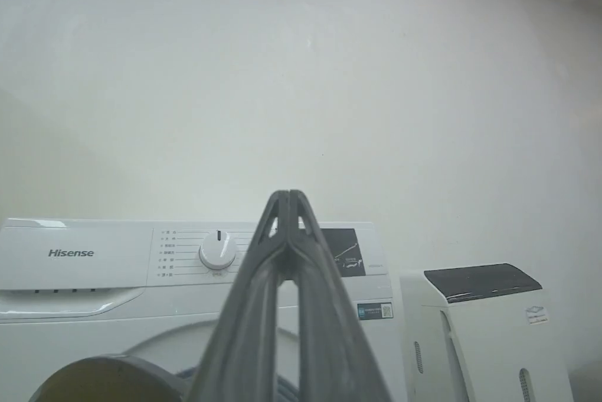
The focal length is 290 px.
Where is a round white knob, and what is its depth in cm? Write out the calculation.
Position in the image: (218, 249)
Edges: (204, 264), (231, 237)
Size in the image = √((231 − 204)² + (264 − 237)²) = 38 px
True size ≈ 5.6 cm
Distance = focal length × true size ÷ size in the image = 290 × 5.6 ÷ 38 = 42.7 cm
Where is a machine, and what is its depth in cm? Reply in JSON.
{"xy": [100, 287], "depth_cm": 40.5}
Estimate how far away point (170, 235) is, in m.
0.456
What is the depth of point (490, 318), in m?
0.689
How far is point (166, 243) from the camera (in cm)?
45.0
